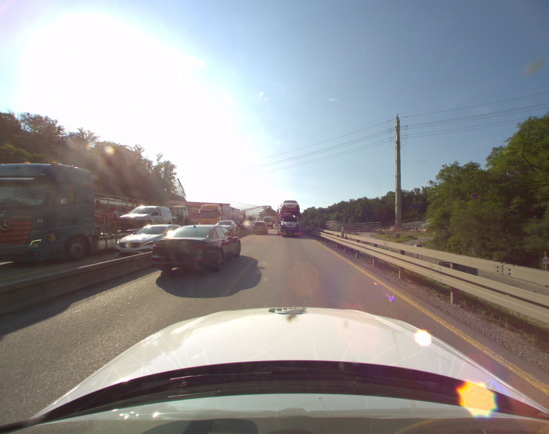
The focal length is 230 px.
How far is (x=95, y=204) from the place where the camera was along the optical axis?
10632 mm

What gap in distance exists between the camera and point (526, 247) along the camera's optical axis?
31.8 metres

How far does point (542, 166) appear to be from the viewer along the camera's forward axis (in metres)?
42.5

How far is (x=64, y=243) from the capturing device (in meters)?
9.17

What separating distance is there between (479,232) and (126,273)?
48.6 metres

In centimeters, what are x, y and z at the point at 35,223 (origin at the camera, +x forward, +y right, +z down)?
(846, -828, 23)

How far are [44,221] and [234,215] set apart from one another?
3388 centimetres

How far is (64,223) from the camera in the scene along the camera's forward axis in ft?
30.1

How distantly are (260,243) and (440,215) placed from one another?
2125 inches

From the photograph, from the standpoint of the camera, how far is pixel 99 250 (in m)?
10.9

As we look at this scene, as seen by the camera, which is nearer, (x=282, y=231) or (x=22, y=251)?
(x=22, y=251)

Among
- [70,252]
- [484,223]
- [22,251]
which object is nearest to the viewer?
[22,251]

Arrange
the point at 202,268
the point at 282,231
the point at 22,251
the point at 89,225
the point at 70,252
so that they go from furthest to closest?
1. the point at 282,231
2. the point at 89,225
3. the point at 70,252
4. the point at 22,251
5. the point at 202,268

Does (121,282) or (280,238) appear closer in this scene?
(121,282)

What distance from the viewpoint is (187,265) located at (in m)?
5.69

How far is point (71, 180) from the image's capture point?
31.3 ft

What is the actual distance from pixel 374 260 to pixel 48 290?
8873 millimetres

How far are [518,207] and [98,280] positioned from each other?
71.2 metres

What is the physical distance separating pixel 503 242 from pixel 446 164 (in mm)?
39960

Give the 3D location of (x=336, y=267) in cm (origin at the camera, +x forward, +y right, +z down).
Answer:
(752, 207, 163)

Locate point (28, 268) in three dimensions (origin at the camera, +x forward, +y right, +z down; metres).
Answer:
(8.38, -8.42, 1.74)

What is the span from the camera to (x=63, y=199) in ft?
29.4

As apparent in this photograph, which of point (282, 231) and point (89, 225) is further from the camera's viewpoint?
point (282, 231)
